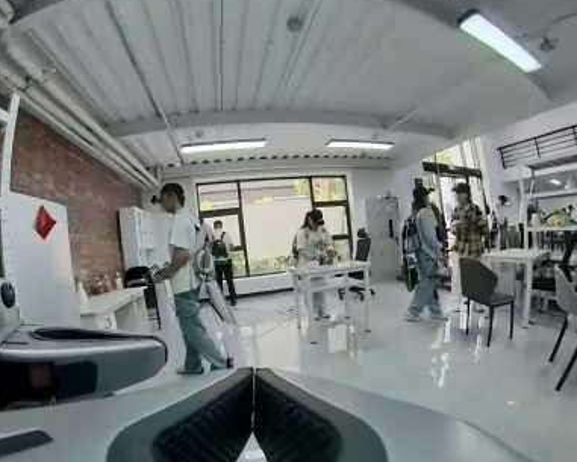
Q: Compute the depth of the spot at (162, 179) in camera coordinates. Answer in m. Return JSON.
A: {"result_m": 4.24}
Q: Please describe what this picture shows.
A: The picture shows a wide-angle view of a bright indoor workspace in which several people stand near white tables, with dark gripper jaws in the foreground.
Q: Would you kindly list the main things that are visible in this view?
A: The view contains several people, white tables, chairs, windows, ceiling lights, a brick wall and dark gripper jaws.
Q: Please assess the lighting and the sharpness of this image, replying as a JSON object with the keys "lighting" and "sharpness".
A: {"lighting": "bright", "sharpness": "somewhat soft"}
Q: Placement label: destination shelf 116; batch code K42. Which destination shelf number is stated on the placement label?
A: The placement label states destination shelf 116.
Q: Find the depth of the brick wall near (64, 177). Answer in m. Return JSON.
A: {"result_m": 1.75}
